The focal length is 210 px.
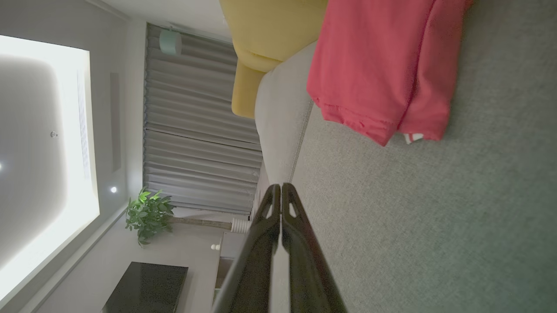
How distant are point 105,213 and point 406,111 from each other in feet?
14.560

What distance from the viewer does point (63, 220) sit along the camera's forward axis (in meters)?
2.674

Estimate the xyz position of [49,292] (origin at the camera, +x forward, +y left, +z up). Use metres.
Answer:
(2.150, 2.455, -1.277)

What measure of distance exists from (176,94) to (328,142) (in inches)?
150.06

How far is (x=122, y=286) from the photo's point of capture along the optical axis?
239.1 cm

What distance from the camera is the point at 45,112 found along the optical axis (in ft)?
7.055

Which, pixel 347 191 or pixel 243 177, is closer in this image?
pixel 347 191

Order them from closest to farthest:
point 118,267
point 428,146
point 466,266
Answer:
1. point 466,266
2. point 428,146
3. point 118,267

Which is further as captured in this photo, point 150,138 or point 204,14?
point 150,138

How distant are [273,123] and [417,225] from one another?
2.475 ft

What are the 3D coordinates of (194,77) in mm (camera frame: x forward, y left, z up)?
(3382, 1341, 1528)

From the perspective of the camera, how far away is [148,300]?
7.582 feet

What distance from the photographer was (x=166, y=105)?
3484mm

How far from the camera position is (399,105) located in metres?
0.146

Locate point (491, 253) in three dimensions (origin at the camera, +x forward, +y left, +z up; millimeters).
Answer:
(101, -104, -39)

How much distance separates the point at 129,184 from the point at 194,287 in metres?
2.367

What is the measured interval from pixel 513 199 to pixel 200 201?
4.423 meters

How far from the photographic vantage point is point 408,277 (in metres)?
0.141

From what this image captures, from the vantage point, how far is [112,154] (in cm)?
331.8

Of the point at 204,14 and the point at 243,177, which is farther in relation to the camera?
the point at 243,177

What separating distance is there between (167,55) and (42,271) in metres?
3.185

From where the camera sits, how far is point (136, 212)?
10.262 feet

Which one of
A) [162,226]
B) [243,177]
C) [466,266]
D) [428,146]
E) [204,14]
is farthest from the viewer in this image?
[243,177]
